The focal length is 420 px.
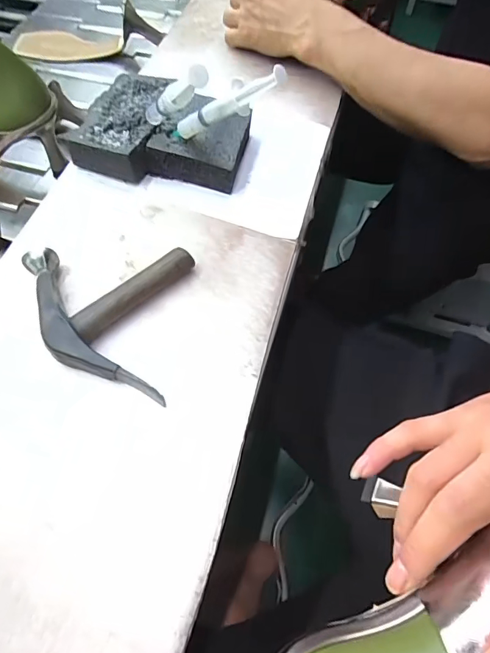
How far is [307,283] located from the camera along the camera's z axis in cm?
81.1

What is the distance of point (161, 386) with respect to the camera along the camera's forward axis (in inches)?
12.54

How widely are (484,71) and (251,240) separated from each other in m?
0.29

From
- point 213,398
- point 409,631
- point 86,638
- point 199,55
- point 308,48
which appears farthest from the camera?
point 199,55

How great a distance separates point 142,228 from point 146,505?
0.24 m

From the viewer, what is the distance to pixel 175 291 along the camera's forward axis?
349 mm

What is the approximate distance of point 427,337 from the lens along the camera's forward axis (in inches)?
40.81

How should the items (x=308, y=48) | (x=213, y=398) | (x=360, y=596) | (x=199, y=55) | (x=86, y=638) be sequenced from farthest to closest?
1. (x=199, y=55)
2. (x=308, y=48)
3. (x=360, y=596)
4. (x=213, y=398)
5. (x=86, y=638)

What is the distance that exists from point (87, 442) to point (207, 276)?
0.16 meters

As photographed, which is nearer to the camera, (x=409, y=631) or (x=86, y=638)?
(x=409, y=631)

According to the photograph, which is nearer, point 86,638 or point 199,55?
point 86,638

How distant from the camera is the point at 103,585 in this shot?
0.864ft

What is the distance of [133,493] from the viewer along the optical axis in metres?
0.29

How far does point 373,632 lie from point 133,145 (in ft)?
1.33

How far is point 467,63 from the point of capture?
42.3 centimetres

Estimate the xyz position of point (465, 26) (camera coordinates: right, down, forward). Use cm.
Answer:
(34.9, -47.5, 65.4)

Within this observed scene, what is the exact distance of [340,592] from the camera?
382 mm

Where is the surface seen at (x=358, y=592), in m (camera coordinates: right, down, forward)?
(0.099, 0.233, 0.379)

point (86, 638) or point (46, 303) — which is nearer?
point (86, 638)

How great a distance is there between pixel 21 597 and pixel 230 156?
37.2 cm

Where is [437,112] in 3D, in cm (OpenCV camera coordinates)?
(20.2, -22.4, 43.6)

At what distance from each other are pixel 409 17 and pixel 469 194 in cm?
186.0

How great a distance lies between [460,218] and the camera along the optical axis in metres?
0.69
